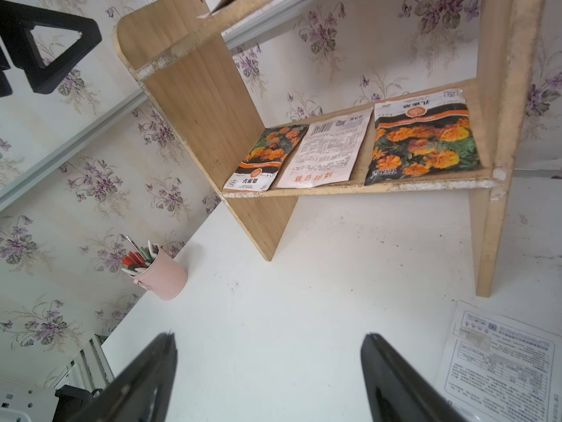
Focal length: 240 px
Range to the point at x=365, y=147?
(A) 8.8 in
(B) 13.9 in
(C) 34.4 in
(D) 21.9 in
B
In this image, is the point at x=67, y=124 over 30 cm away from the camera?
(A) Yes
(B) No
A
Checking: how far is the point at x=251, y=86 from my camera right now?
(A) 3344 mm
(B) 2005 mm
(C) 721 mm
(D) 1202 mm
C
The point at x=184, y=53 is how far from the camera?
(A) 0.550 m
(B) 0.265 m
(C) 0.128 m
B
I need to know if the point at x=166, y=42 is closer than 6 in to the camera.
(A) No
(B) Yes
A
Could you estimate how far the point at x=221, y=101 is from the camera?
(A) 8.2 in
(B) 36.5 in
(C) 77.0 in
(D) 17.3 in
D
